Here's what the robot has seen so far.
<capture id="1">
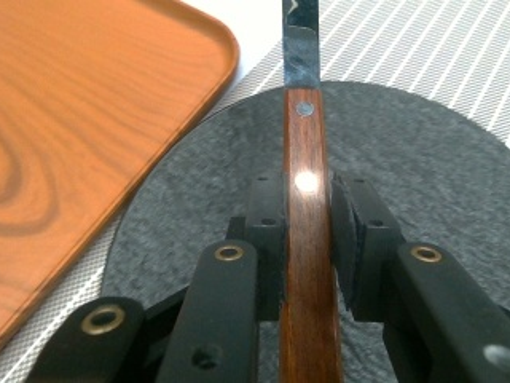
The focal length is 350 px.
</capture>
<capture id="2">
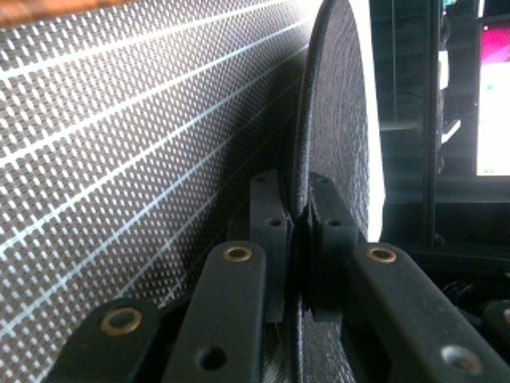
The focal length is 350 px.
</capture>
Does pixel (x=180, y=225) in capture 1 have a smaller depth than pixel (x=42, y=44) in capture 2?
no
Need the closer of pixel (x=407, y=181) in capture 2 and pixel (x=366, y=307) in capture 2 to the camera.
pixel (x=366, y=307) in capture 2
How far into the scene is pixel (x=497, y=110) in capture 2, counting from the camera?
1.374 m
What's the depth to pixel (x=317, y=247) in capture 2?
0.081 m
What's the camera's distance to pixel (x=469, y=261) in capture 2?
1.212 m
